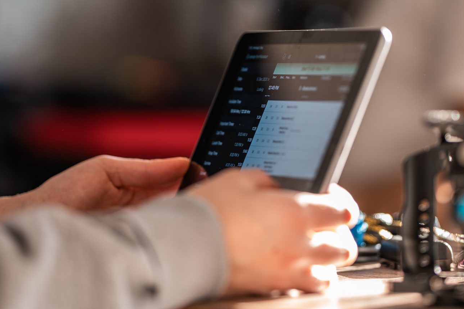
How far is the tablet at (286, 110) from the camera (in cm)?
151.9
